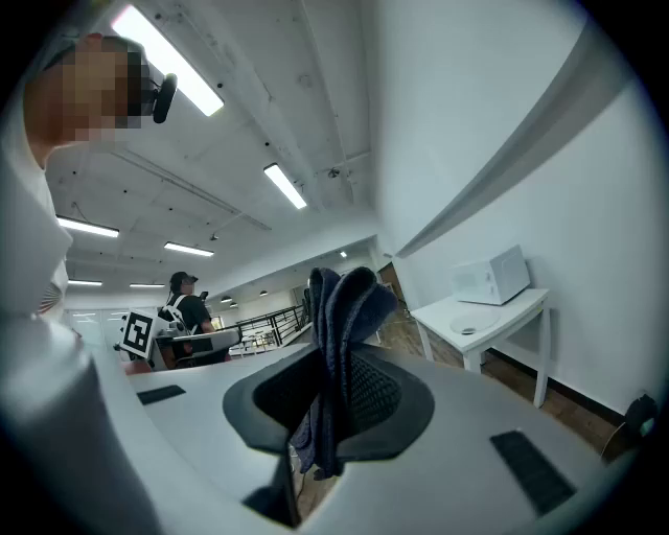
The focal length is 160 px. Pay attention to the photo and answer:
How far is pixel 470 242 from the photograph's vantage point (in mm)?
1143

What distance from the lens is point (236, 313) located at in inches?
238.50

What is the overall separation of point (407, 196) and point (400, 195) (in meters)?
0.186

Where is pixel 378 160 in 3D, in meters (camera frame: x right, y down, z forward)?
(0.681, -1.583, 2.111)

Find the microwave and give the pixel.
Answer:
[492, 276]

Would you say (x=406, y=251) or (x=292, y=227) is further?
(x=292, y=227)

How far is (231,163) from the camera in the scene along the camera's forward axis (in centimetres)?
200.5

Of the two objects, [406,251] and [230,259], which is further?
[230,259]

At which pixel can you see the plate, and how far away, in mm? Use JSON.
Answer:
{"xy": [467, 328], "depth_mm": 577}

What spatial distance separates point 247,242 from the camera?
4.379m

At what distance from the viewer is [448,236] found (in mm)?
1461

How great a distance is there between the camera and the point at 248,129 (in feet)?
5.182

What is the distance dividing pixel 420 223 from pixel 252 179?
9.212 feet

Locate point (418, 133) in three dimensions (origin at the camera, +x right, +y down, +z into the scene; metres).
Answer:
(0.691, -1.074, 0.983)

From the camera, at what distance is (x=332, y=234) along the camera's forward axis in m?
3.983

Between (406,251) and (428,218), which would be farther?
(406,251)

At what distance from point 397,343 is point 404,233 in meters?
1.785

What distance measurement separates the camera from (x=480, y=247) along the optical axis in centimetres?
103.7

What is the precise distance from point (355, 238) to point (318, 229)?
1.012 m
